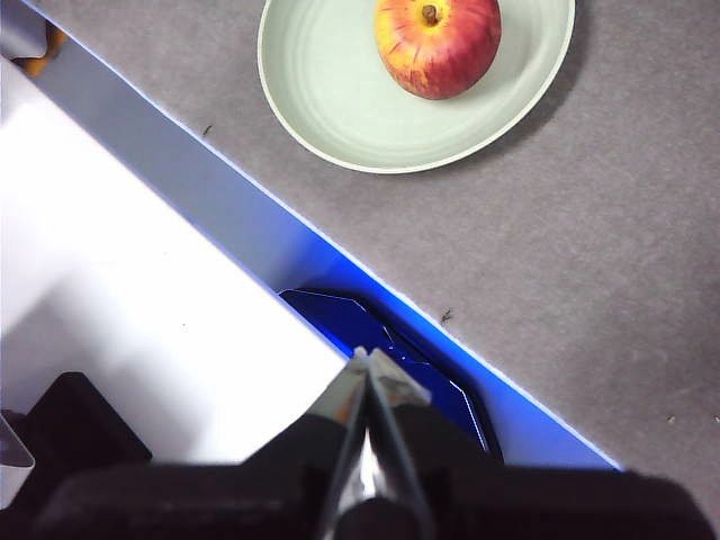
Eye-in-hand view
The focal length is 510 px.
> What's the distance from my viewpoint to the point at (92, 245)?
I'd estimate 38.6 cm.
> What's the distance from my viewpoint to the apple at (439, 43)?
I'd estimate 27.0 cm.
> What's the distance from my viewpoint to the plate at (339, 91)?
I'd estimate 35.3 cm.
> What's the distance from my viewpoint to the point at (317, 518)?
I'd estimate 6.9 cm.
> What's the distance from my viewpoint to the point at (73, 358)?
I'd estimate 37.1 cm.
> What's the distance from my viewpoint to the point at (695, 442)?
I'd estimate 26.3 cm.
